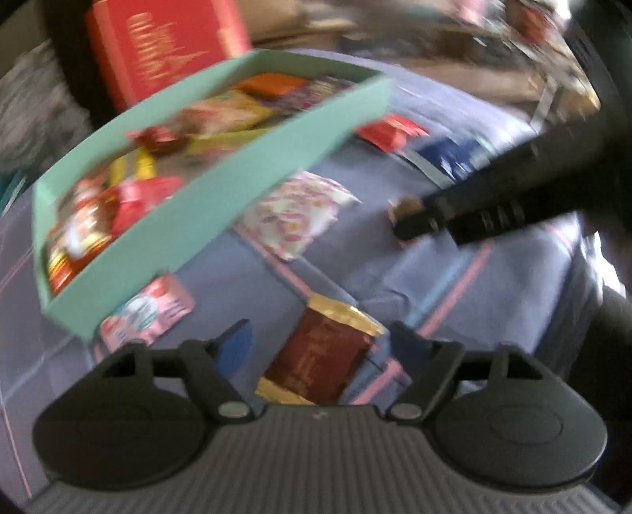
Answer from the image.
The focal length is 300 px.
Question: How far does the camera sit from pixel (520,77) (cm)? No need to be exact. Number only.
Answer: 111

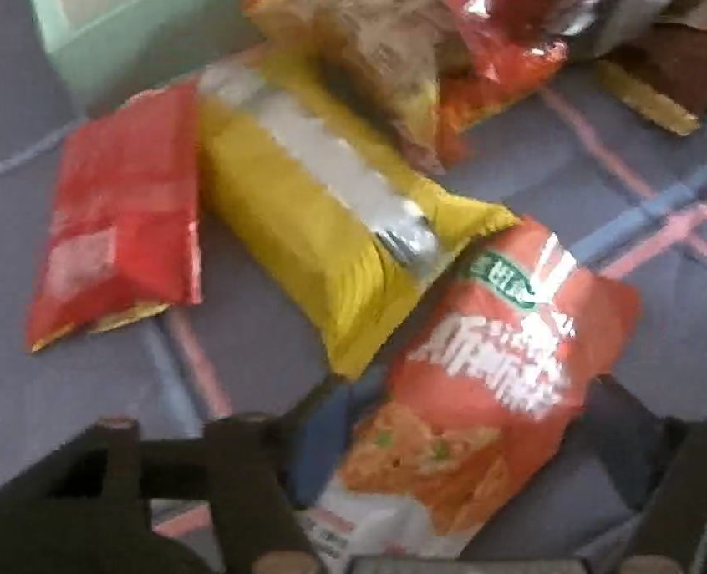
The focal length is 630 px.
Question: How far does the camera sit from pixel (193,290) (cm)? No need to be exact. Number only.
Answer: 18

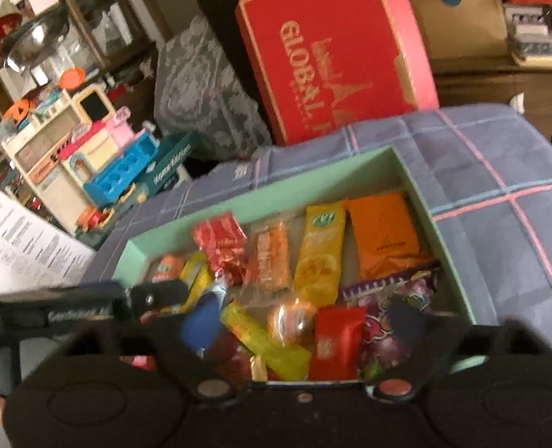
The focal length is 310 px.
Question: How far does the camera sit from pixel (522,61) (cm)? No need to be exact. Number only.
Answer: 39

